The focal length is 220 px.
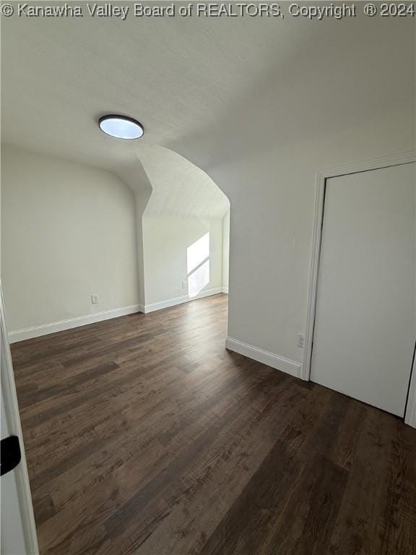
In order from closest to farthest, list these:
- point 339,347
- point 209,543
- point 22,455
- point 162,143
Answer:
1. point 22,455
2. point 209,543
3. point 339,347
4. point 162,143

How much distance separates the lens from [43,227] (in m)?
2.98

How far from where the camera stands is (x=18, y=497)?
52 cm

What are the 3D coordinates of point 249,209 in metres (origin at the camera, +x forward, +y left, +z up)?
(2.35, -0.44, 0.73)

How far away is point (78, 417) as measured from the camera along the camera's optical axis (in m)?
1.72

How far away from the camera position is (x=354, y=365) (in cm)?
188

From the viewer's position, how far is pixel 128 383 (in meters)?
2.12

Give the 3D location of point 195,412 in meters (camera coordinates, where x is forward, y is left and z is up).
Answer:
(1.76, 0.10, -1.07)

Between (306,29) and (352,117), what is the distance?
0.76m

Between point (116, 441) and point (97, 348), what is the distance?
4.93 ft

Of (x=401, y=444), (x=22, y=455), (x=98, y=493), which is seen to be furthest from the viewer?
(x=401, y=444)

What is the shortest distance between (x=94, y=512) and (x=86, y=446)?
43cm

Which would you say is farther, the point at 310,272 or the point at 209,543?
the point at 310,272

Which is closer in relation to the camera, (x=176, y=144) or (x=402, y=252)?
(x=402, y=252)

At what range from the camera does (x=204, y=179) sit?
12.1 ft

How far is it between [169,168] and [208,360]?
2.61 m

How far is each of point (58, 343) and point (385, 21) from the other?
394 cm

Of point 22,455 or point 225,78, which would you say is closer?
point 22,455

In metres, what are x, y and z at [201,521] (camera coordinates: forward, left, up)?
(1.08, 0.03, -1.19)

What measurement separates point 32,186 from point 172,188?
187 cm

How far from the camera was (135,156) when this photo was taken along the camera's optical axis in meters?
2.80

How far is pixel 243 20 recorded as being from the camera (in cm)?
106

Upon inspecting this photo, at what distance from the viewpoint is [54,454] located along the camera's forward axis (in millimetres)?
1420
